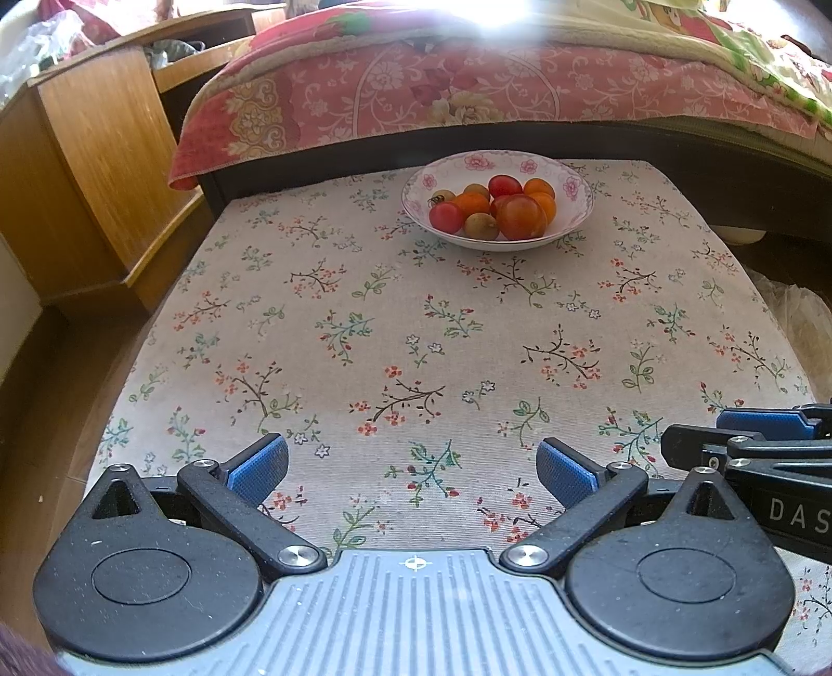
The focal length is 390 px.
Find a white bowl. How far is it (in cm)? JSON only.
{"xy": [452, 172], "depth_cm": 39.0}
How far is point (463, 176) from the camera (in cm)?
39.1
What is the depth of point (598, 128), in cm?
39.0
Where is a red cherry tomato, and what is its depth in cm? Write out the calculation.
Position in the image: (446, 217)
Edge pixels: (430, 211), (464, 222)
Size in pixels = √((464 − 430)² + (222 − 211)²) = 36 px
True size ≈ 3.0 cm
Depth = focal length × true size / size in pixels = 390 × 3.0 / 36 = 32.5 cm
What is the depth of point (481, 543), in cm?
18.4
